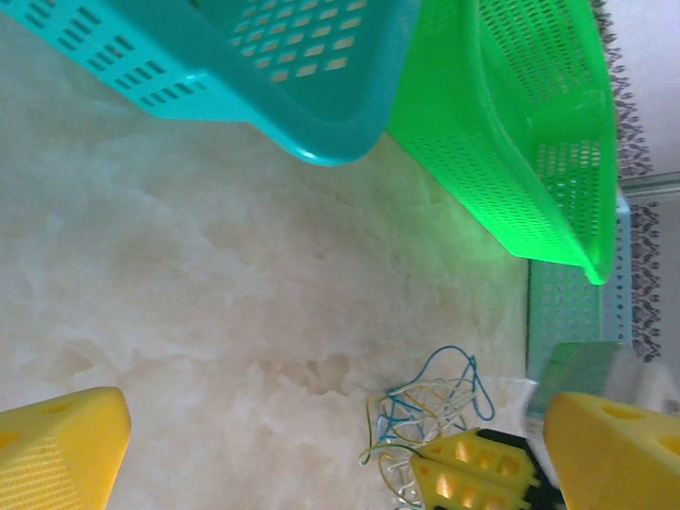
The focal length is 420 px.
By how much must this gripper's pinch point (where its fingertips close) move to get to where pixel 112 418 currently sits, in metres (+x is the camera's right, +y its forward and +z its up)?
(-0.048, -0.005, 0.000)

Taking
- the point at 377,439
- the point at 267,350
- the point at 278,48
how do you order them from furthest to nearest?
the point at 377,439
the point at 267,350
the point at 278,48

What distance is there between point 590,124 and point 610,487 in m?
0.56

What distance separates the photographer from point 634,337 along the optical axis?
0.72m

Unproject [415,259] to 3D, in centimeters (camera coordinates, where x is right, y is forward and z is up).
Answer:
(6.9, 35.1, -0.1)

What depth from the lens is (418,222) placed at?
0.35 metres

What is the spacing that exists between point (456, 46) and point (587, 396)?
0.20 metres

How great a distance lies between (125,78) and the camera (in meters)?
0.16

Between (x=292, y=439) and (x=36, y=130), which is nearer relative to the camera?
(x=36, y=130)

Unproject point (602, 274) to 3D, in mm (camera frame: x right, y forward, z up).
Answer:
(282, 432, -17)

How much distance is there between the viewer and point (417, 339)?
34.7cm

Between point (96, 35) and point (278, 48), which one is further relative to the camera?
point (278, 48)

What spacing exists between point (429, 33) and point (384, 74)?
136mm

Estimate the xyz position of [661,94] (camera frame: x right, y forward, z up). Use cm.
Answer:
(46.4, 58.4, 23.2)

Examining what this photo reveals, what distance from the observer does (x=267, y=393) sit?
0.23 m

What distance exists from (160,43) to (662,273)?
0.88 metres

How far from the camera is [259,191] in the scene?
236 mm

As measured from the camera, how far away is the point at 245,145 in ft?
0.76

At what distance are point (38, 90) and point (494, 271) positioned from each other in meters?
0.43

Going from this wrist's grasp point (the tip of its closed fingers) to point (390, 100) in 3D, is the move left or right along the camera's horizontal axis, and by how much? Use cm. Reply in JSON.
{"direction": "right", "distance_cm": 2.0}

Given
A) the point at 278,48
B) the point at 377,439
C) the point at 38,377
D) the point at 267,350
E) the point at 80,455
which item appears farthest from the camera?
the point at 377,439

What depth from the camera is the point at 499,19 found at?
0.43 metres

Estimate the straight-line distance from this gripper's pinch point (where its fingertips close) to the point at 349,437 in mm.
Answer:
206

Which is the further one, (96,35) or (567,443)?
(96,35)

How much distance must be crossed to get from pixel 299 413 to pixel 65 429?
0.616 ft

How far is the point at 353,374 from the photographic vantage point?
0.942 feet

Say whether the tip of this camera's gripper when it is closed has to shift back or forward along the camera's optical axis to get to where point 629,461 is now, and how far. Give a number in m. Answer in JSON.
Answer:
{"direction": "back", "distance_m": 0.024}
